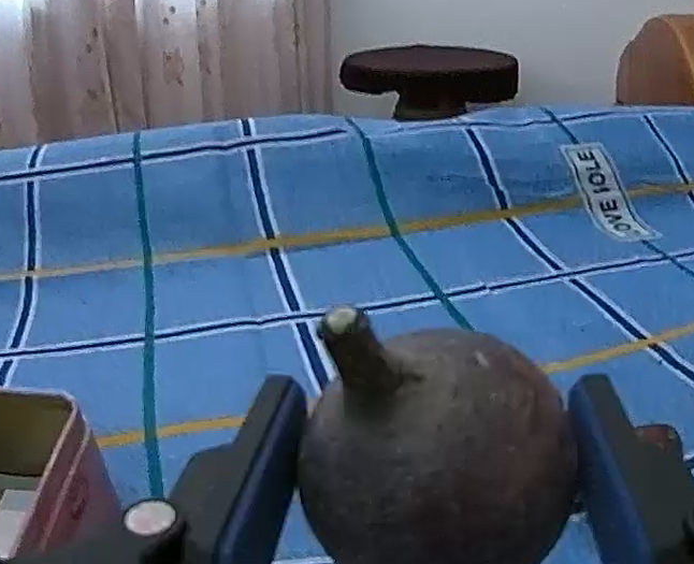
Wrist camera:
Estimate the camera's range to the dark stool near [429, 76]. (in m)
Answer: About 1.991 metres
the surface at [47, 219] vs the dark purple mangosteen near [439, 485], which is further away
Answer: The surface at [47, 219]
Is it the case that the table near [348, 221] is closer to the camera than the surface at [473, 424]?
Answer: No
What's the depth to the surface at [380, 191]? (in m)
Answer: About 0.423 metres
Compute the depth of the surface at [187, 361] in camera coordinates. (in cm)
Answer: About 30.5 centimetres
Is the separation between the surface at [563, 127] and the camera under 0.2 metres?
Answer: No
